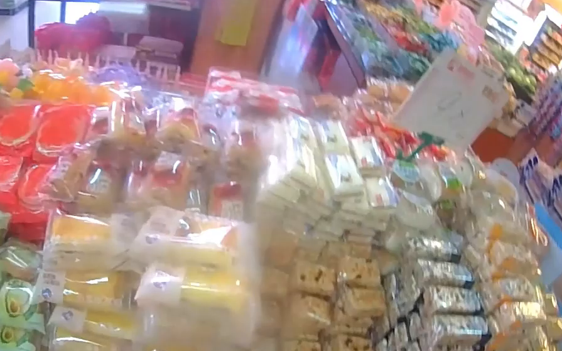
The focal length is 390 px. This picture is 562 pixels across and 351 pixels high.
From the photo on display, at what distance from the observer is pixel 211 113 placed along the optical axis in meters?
1.286

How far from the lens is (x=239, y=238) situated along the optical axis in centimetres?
56.2

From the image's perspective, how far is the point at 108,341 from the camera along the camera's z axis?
50.5cm

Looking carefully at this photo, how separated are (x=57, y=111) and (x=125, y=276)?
0.386 metres

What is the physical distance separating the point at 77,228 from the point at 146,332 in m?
0.186

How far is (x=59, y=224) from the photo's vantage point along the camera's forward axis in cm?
51.4

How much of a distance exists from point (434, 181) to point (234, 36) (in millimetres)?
1891

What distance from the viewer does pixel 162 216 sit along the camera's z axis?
54.3 cm

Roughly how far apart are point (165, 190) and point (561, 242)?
109.0 centimetres

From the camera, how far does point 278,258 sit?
70.2 cm

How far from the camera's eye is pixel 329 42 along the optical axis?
3690mm

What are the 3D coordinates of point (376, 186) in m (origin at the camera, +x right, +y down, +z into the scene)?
(0.182, 0.019, 0.720)

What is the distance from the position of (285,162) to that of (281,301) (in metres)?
0.246

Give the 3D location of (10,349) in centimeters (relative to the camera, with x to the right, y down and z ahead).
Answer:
(-42.4, 25.5, 44.4)

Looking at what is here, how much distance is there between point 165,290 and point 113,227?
158 mm

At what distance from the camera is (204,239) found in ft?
1.759

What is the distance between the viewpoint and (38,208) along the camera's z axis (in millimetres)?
565

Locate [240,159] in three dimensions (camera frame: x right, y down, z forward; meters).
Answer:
(-0.077, -0.030, 0.731)
